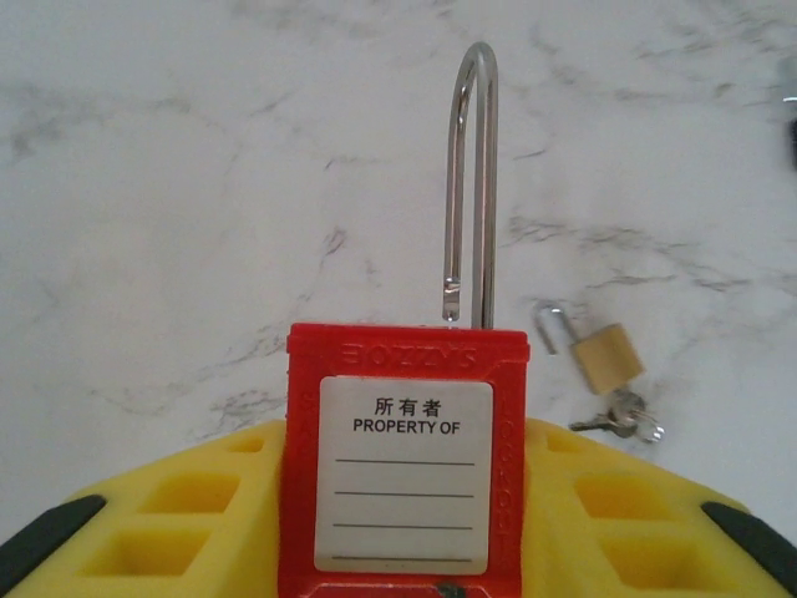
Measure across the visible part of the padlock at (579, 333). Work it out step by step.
Actual size ≈ 5.0 cm
Edge pixels: (544, 301), (630, 380)
Size in the image = sqrt((630 - 544)^2 + (380 - 301)^2) = 117 px
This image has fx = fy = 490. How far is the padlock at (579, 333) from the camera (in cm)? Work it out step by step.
Distance = focal length * actual size / size in the image = 490 * 5.0 / 117 = 20.9 cm
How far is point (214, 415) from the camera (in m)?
0.198
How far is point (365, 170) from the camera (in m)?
0.226
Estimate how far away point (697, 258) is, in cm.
23.9
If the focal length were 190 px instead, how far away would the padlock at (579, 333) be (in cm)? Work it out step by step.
Distance = focal length * actual size / size in the image = 190 * 5.0 / 117 = 8.1 cm
